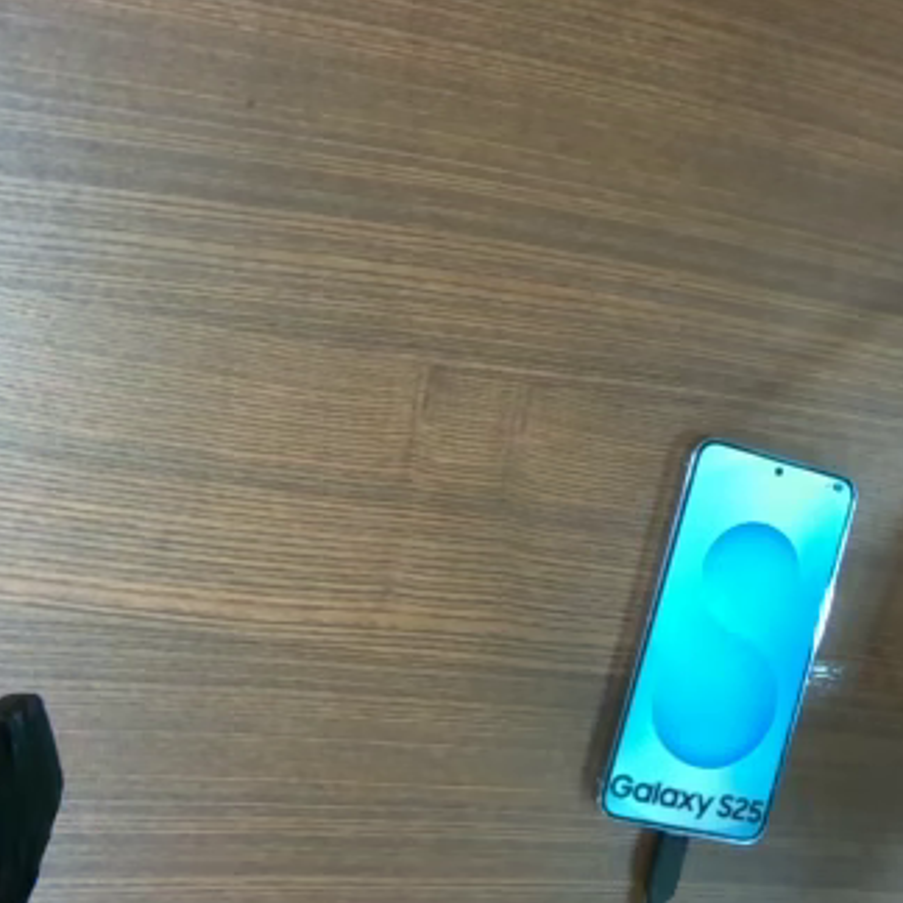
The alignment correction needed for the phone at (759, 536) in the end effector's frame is 0.097 meters right and 0.116 meters down.
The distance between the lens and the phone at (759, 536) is 0.341 meters.
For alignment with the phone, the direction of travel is right.
